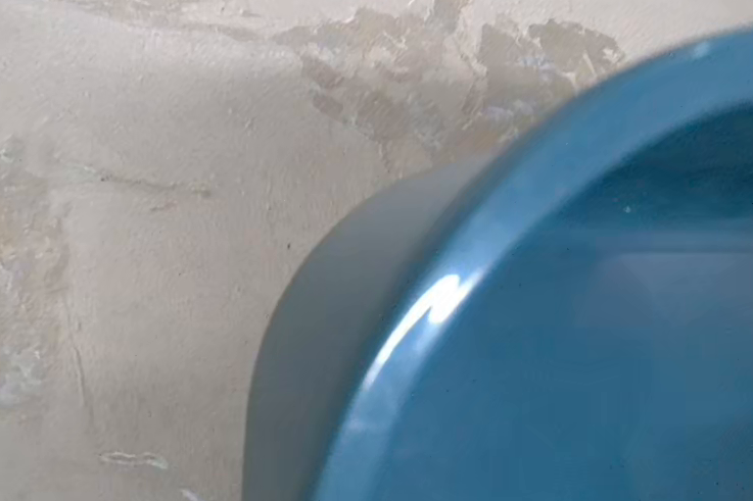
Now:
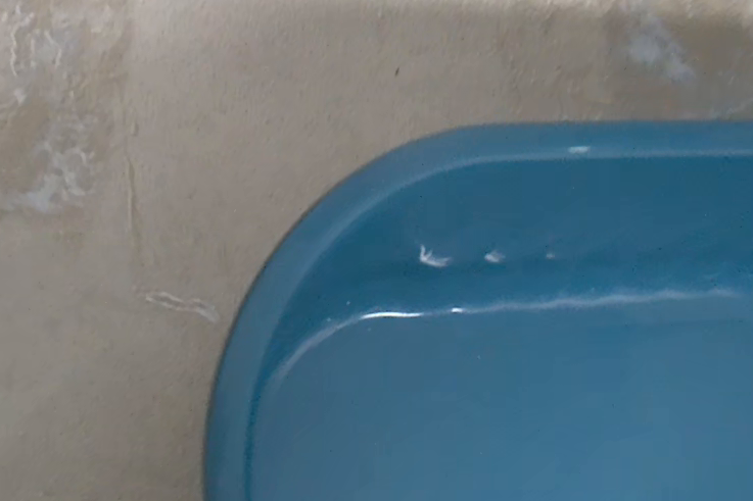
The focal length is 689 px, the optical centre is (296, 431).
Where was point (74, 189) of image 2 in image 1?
[31, 380]
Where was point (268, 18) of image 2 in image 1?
[178, 225]
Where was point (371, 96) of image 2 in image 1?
[271, 267]
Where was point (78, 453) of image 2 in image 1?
out of view
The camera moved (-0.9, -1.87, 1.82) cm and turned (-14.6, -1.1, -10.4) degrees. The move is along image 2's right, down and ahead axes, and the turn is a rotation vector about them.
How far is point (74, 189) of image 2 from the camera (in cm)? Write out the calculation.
In image 1: (31, 380)
Lens distortion: small, but non-square pixels can throw off triangulation
Estimated depth: about 15.4 cm
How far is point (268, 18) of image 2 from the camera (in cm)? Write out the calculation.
In image 1: (178, 225)
Lens distortion: small, but non-square pixels can throw off triangulation
Estimated depth: about 16.3 cm
